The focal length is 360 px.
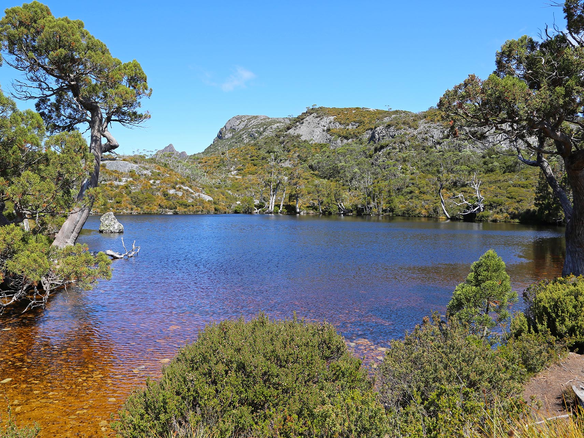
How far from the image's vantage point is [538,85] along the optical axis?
479 inches

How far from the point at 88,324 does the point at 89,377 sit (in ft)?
15.2

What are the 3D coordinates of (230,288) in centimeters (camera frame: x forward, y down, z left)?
(1866, 357, 315)

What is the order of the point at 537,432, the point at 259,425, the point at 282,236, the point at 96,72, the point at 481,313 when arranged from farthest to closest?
the point at 282,236 → the point at 96,72 → the point at 481,313 → the point at 259,425 → the point at 537,432

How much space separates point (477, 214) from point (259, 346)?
76782 mm

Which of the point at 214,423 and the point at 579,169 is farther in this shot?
the point at 579,169

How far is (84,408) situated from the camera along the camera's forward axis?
7291 millimetres

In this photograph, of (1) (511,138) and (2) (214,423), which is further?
(1) (511,138)

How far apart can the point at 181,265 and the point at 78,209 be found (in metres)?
9.99

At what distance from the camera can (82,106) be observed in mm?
18620

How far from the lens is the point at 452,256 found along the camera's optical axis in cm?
2881

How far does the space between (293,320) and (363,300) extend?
378 inches

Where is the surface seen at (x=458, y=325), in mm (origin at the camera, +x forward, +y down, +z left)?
(7959, 2359, -3703)

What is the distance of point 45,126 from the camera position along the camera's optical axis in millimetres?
18713

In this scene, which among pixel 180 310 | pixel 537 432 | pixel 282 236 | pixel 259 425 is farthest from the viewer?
pixel 282 236

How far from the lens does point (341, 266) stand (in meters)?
25.2

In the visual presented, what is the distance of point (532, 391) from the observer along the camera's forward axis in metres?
6.35

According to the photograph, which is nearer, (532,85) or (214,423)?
(214,423)

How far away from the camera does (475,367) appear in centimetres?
557

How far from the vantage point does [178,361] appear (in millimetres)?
5857

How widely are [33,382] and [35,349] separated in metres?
2.32

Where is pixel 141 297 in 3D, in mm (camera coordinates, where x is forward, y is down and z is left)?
(16478, 3536, 6737)

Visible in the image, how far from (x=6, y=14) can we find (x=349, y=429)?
63.9 ft
